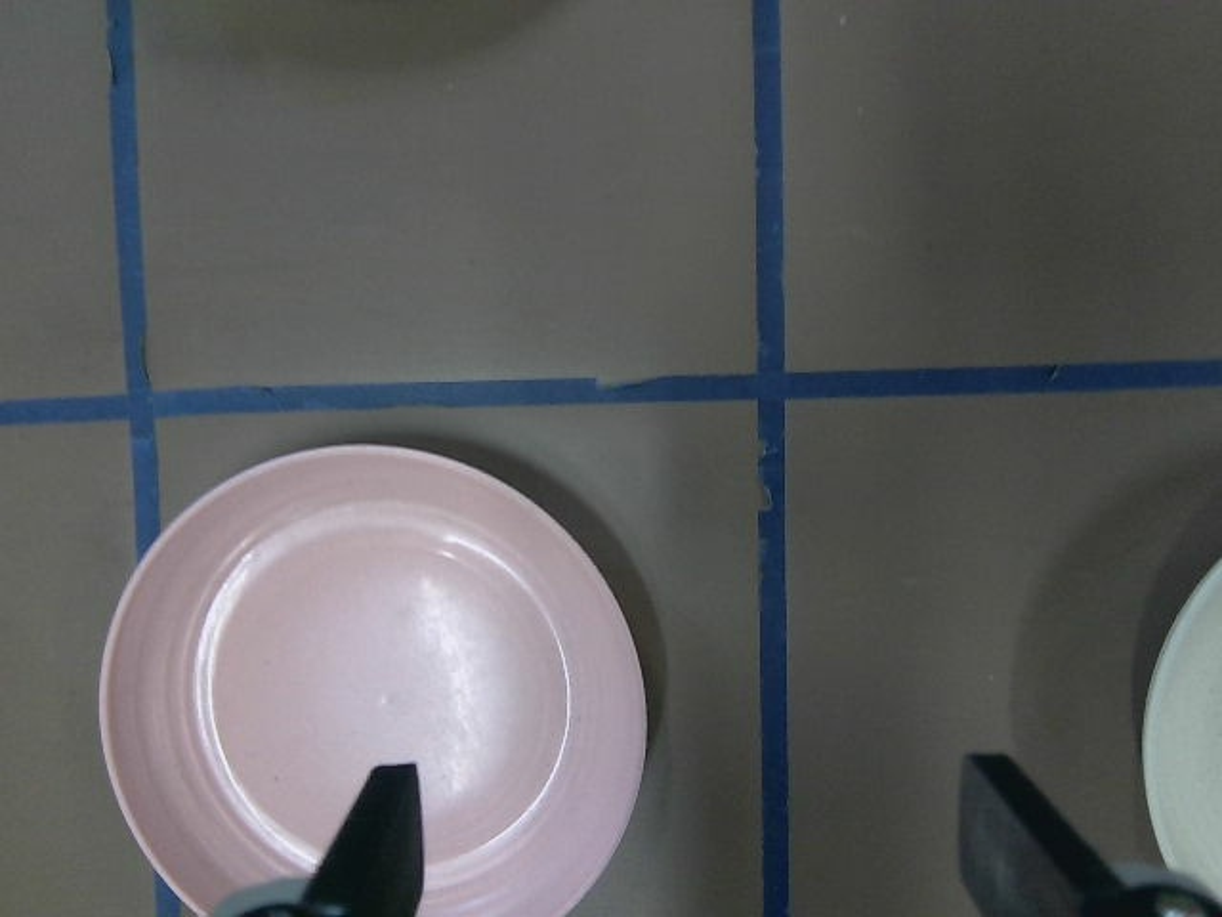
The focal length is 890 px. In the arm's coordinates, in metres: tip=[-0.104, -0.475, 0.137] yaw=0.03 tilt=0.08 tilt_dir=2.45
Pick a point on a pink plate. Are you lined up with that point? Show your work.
Pink plate: at (354, 610)
Going straight down, the gripper lands at: (679, 588)
Offset right in the image ≈ -0.123 m
Offset up in the image ≈ -0.006 m
Image right, in the arm's axes = (cos(yaw), sin(yaw)) = (cos(0.03), sin(0.03)) = (1.000, 0.030)
Image up, in the arm's axes = (-sin(yaw), cos(yaw)) = (-0.030, 1.000)
Move = offset right * image right + offset up * image up = -0.123 * (1.000, 0.030) + (-0.006) * (-0.030, 1.000) = (-0.123, -0.010) m
Target = tip + move = (-0.104, -0.475) + (-0.123, -0.010) = (-0.227, -0.485) m
Length of the move = sqrt((-0.123)^2 + (-0.010)^2) = 0.123 m
Lined up (within 0.02 m)? 0.123 >= 0.02, so no
